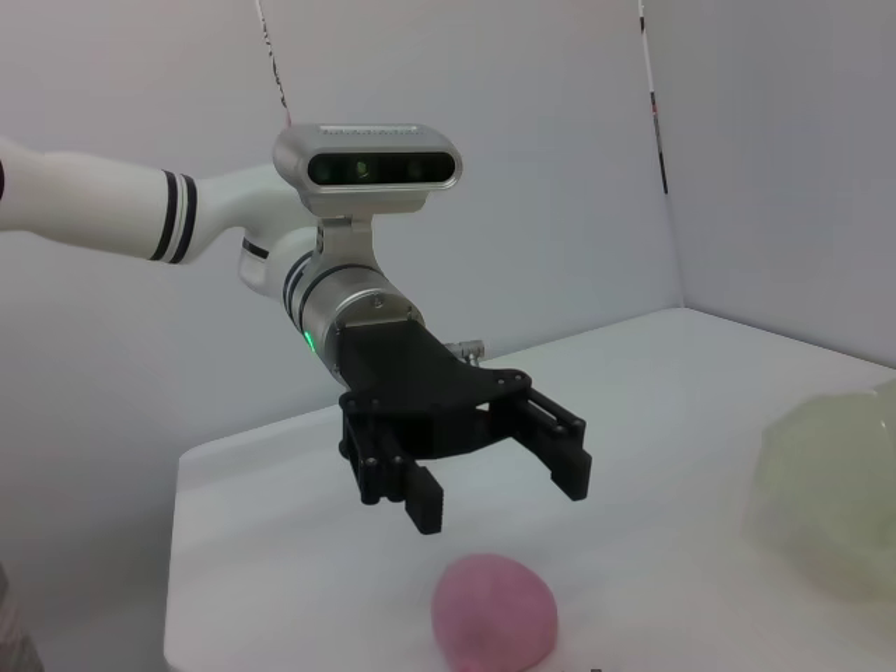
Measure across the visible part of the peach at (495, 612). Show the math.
Real size ≈ 7.4 cm
Opposite edges: (431, 612), (556, 612)
Size in the image = 556 - 431 = 125 px
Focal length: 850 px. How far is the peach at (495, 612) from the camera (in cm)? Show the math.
Depth = focal length × real size / size in the image = 850 × 7.4 / 125 = 50.3 cm
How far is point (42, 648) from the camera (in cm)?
92.8
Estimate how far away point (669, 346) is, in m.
0.898
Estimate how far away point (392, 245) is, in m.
0.934
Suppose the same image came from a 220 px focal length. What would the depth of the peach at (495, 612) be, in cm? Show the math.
Depth = focal length × real size / size in the image = 220 × 7.4 / 125 = 13.0 cm
